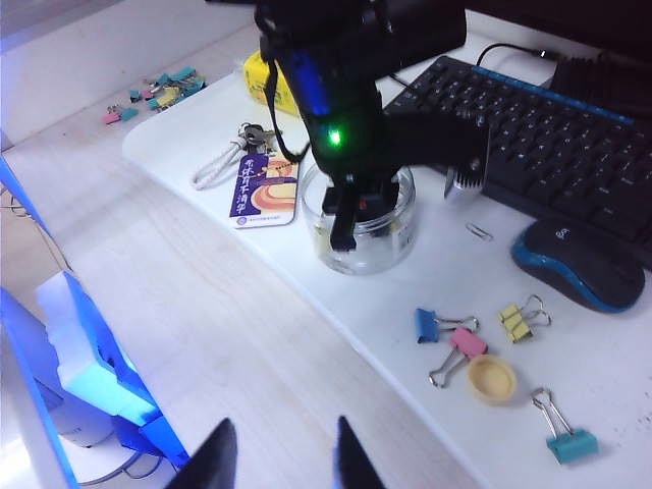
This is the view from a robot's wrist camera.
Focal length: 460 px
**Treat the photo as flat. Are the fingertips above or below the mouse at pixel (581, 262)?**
Below.

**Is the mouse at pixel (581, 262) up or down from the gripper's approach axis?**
Down.

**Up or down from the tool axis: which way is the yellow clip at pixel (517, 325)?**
Down.

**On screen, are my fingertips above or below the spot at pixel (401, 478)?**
Above.

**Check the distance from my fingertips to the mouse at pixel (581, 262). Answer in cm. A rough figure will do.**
32 centimetres.

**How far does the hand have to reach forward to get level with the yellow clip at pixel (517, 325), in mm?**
207 millimetres.

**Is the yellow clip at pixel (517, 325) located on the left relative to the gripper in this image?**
Nope.

